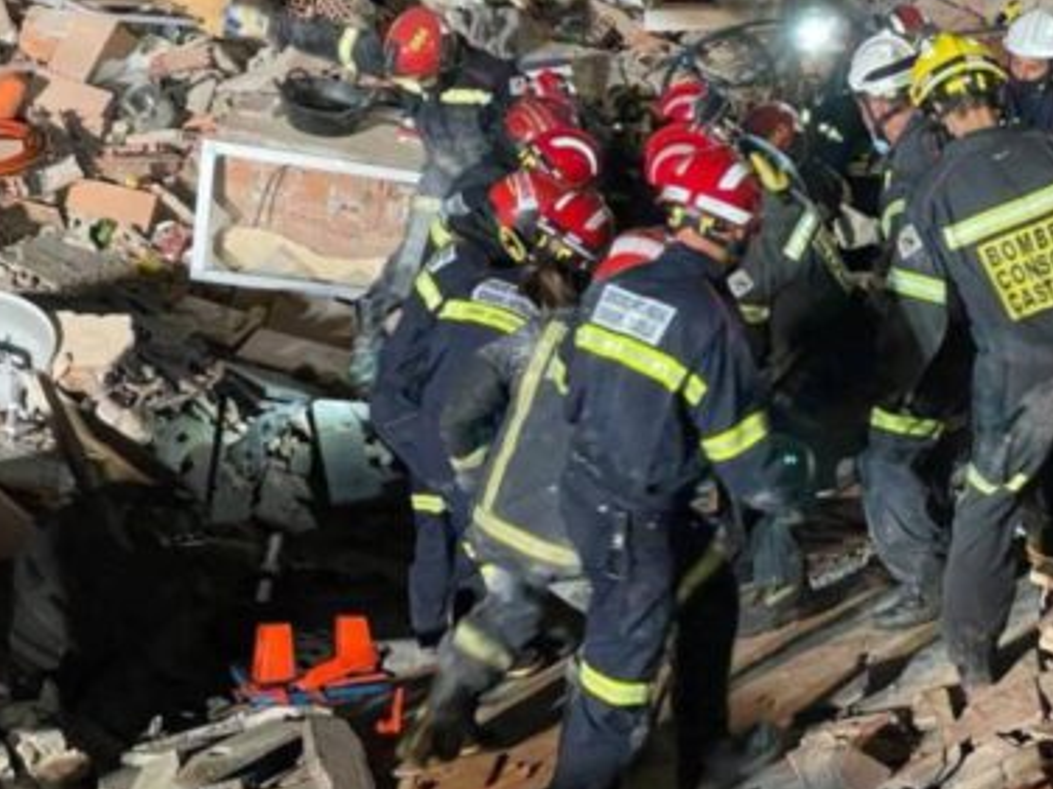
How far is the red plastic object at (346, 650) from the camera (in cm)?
644.5
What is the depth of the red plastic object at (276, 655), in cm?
648.0
